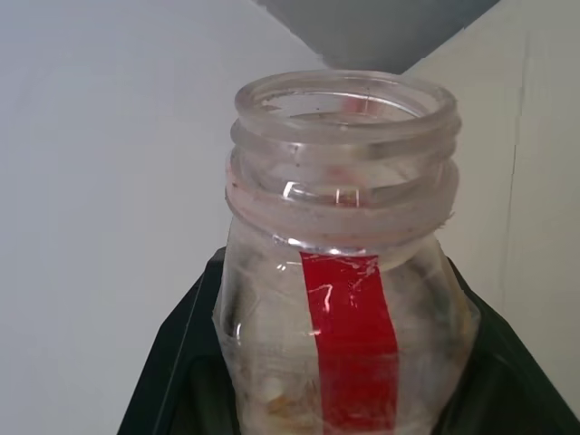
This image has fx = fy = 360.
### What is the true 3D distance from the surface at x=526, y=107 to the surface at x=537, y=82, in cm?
about 3.7 centimeters

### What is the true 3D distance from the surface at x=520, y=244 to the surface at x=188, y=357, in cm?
about 30.1 centimeters

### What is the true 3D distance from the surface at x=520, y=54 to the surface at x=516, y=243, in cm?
about 27.5 centimeters

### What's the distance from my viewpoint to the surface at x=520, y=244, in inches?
about 11.2 inches

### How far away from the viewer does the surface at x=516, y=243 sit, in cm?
about 28.9 centimeters

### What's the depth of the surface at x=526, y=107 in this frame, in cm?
about 36.8 centimeters

